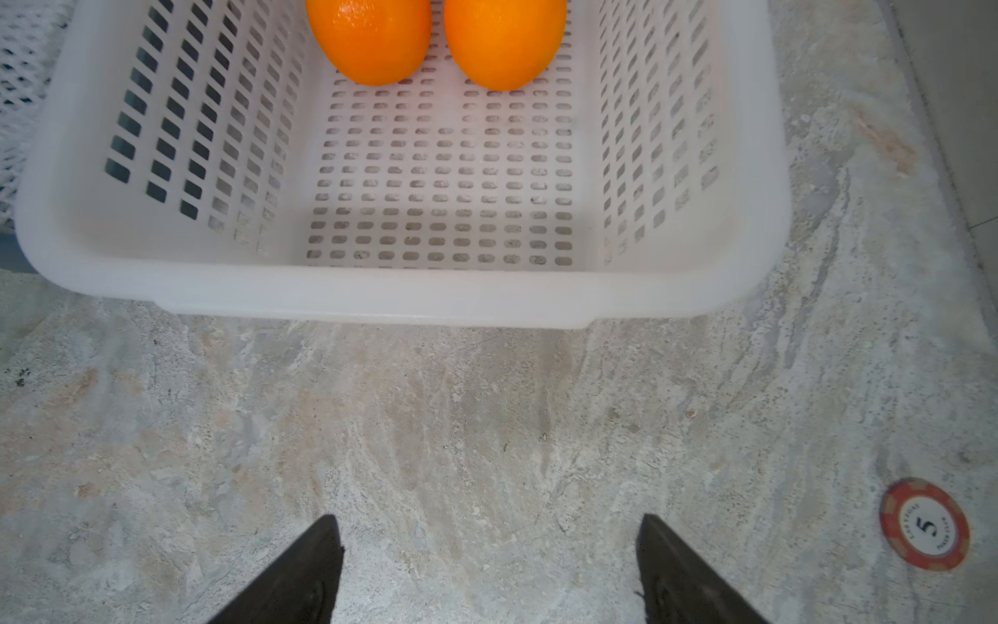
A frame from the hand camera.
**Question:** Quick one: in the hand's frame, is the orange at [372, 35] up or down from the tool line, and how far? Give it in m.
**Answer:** I'd say 0.141 metres up.

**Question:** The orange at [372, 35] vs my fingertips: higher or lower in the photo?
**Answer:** In the photo, the orange at [372, 35] appears higher than the fingertips.

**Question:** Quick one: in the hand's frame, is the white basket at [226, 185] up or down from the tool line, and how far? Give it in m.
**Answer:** I'd say 0.069 metres up.

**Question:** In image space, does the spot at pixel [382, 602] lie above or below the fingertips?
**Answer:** The spot at pixel [382, 602] appears below the fingertips in the shot.

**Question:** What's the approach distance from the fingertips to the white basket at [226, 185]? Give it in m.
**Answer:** Still 0.140 metres.

